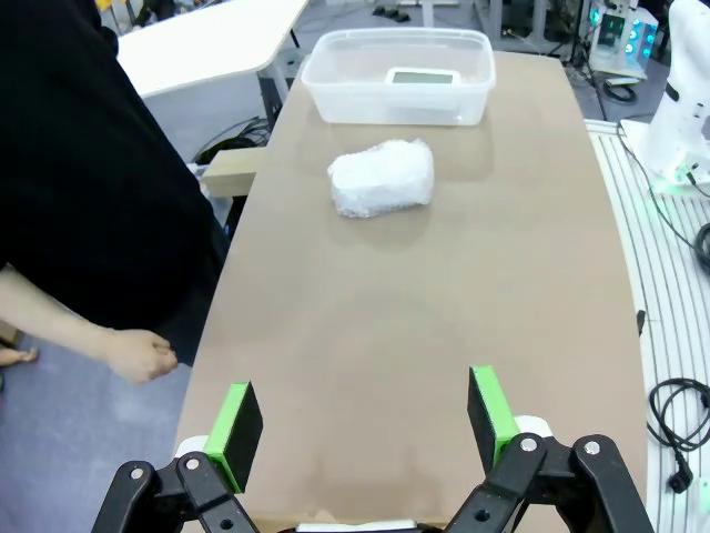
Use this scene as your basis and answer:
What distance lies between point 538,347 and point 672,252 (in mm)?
461

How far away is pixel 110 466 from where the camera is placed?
1.337 m

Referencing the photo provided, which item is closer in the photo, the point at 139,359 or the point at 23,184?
the point at 23,184

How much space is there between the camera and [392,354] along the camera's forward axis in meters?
0.485

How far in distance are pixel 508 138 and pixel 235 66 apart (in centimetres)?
69.1

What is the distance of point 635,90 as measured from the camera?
6.528ft

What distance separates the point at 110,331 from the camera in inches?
20.96

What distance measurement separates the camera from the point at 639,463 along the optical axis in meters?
0.366

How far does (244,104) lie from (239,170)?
0.876m

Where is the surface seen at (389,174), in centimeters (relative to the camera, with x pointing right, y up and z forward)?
(4.3, 13.6, 54.7)

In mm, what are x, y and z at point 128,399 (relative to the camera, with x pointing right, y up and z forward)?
(-999, -544, 1492)

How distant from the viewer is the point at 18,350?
1.686 meters

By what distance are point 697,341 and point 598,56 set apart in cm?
243.7

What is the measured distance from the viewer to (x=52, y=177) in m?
0.403

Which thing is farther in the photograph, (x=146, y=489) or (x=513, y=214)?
(x=513, y=214)

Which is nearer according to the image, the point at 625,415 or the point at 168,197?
the point at 625,415

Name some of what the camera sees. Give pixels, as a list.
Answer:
- bare white clock (419, 77)

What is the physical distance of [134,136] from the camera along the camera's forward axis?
524mm
